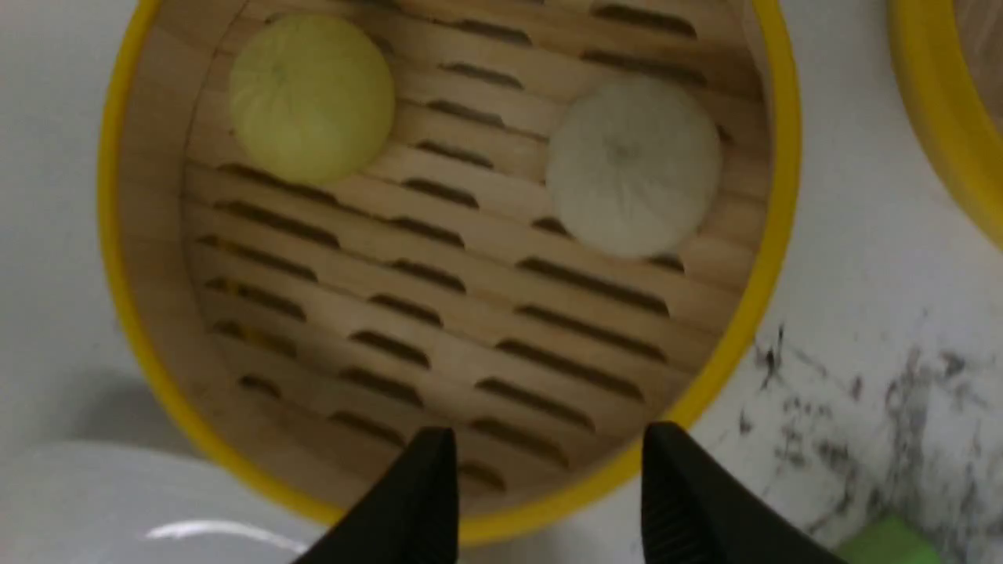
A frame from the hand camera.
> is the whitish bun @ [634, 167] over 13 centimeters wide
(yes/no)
no
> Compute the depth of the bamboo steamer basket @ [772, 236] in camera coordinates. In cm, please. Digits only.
20.0
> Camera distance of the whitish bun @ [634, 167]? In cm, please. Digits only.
22.4
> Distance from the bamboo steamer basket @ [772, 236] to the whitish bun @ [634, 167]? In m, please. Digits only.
0.048
